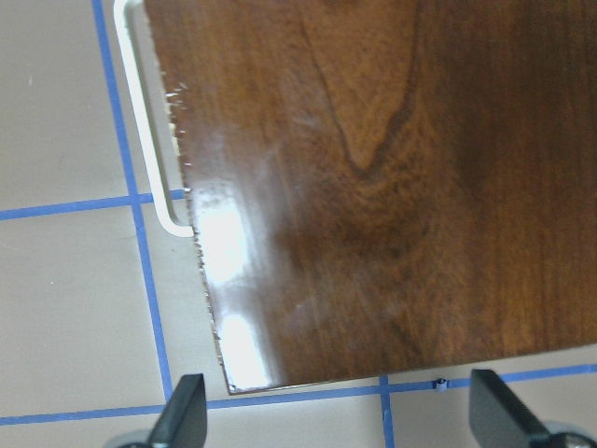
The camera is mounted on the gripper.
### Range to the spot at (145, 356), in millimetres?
481 mm

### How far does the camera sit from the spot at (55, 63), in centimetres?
43.9 cm

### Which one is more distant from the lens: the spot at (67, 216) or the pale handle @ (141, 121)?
The spot at (67, 216)

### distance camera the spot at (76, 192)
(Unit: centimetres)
45.8 cm

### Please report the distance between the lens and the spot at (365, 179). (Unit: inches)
9.3 in

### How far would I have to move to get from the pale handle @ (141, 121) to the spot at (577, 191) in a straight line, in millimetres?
268 mm

